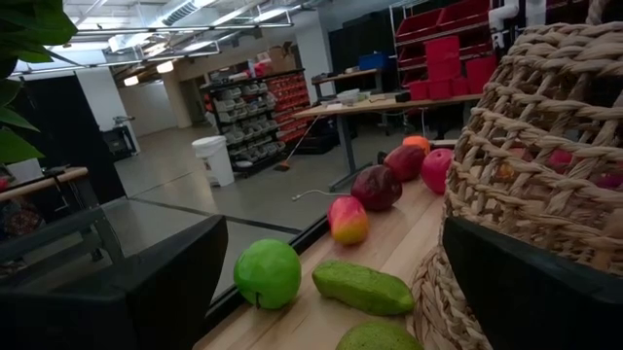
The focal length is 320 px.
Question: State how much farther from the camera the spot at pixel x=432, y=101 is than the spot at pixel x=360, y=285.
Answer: 185 cm

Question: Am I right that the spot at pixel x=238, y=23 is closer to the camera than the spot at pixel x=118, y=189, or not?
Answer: no

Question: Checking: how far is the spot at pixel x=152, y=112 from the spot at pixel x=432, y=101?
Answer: 519 cm

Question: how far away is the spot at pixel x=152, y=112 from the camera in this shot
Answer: 570 cm

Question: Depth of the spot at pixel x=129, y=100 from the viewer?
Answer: 541 cm

